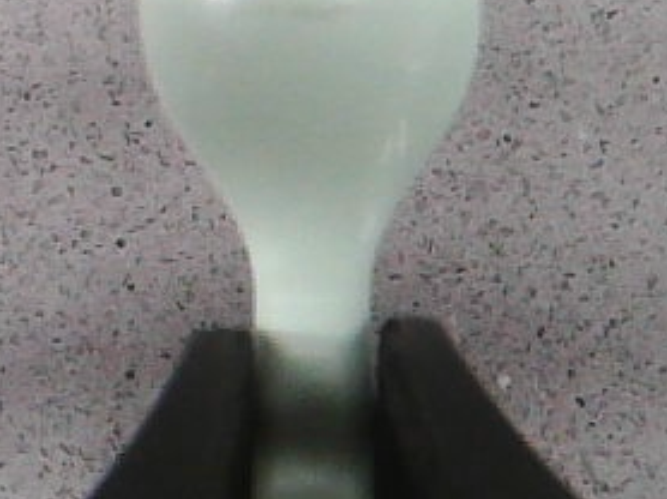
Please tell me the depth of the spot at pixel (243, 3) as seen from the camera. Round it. approximately 11 centimetres
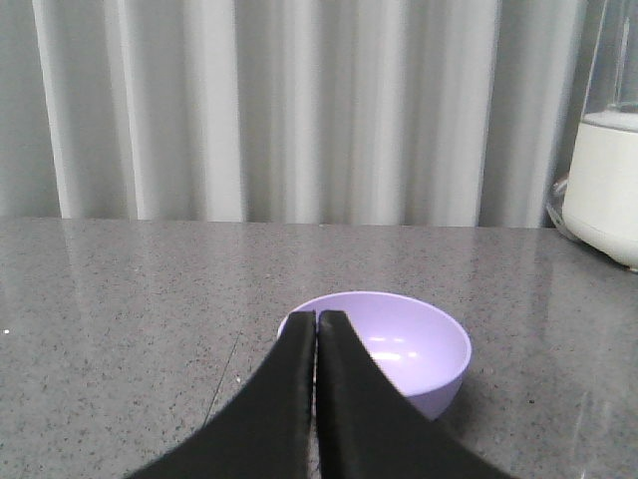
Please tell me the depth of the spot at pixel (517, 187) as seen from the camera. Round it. approximately 79 centimetres
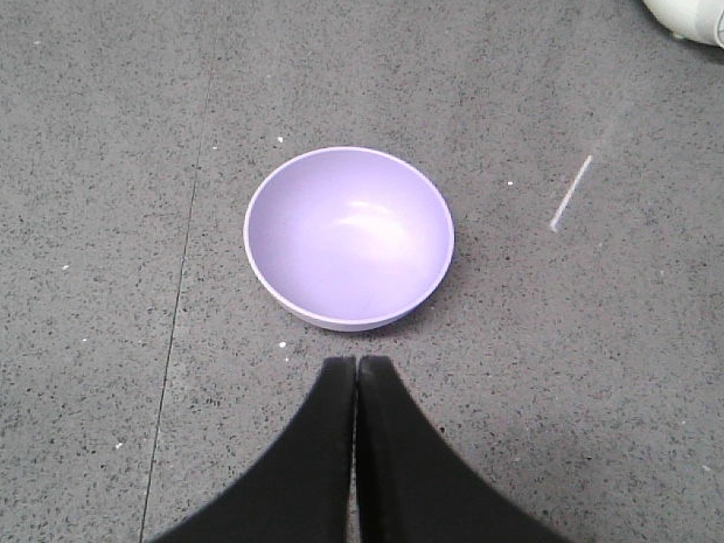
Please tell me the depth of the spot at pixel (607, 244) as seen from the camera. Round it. approximately 44 centimetres
